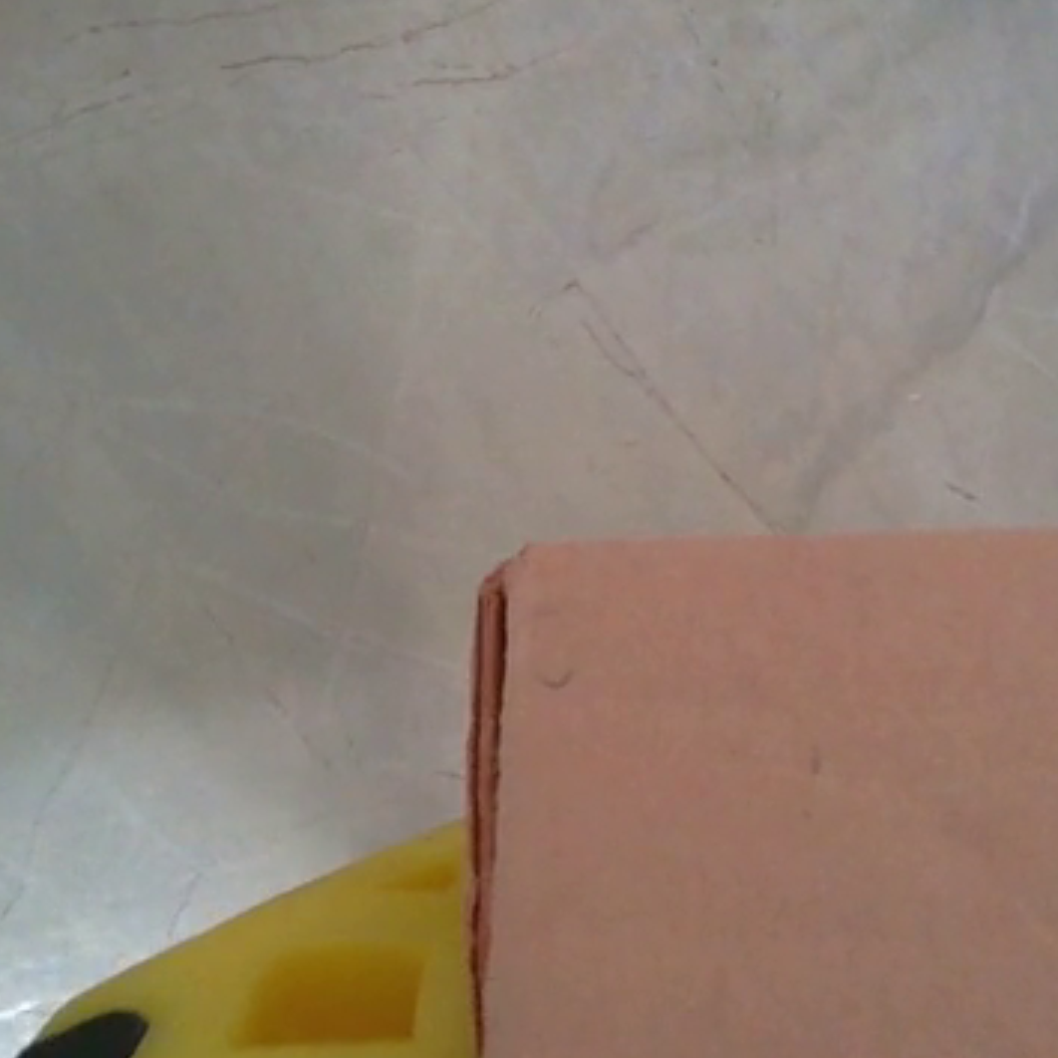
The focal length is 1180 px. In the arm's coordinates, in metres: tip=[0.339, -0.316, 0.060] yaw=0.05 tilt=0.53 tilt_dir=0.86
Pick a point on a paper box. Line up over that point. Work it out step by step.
Paper box: pixel (963, 844)
Going straight down, the gripper lands at: (412, 738)
Gap right in the image ≈ 0.004 m
Gap up in the image ≈ 0.020 m (measured in the arm's xy plane; from this camera angle, the point appears below the landing spot)
Image right, in the arm's axes = (cos(yaw), sin(yaw)) = (cos(0.05), sin(0.05)) = (0.999, 0.050)
Image up, in the arm's axes = (-sin(yaw), cos(yaw)) = (-0.050, 0.999)
Move = gap right · image right + gap up · image up = 0.004 · (0.999, 0.050) + 0.020 · (-0.050, 0.999) = (0.003, 0.020) m
New position = tip + move = (0.339, -0.316) + (0.003, 0.020) = (0.342, -0.296) m
Length of the move = √(0.003² + 0.020²) = 0.02022 m
Already lined up (within 0.02 m)? 0.02022 ≥ 0.02, so no
